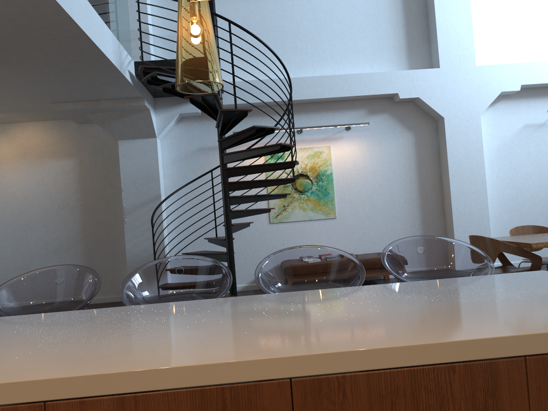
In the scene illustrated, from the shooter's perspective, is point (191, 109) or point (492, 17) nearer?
point (191, 109)

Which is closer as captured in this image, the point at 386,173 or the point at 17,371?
the point at 17,371

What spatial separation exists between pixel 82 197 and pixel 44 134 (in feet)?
3.91

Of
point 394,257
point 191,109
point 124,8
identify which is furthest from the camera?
point 191,109

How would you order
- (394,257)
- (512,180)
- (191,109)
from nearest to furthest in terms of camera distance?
(394,257), (191,109), (512,180)

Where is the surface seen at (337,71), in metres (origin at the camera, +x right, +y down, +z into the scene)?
(1.05, -2.22, 7.89)

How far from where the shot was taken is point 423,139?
7.93 metres

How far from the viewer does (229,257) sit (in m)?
6.23

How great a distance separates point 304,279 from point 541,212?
7.05 meters

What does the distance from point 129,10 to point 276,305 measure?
706cm

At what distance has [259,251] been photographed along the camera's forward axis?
7.76 meters

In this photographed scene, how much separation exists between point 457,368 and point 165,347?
29.0 inches

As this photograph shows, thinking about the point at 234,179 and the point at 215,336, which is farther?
the point at 234,179

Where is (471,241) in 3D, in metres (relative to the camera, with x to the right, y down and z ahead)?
(2.02, 0.36, 4.84)

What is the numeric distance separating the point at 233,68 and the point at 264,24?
9.44 feet

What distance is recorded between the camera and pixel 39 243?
761 centimetres

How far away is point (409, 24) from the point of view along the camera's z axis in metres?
7.97

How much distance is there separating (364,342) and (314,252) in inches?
52.5

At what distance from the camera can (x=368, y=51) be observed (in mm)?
7926

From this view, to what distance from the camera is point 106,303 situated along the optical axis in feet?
24.6

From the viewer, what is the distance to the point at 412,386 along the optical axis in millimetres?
1114

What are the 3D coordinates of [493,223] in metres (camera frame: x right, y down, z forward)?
(3.67, 0.31, 7.95)

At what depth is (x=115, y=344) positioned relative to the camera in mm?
1338
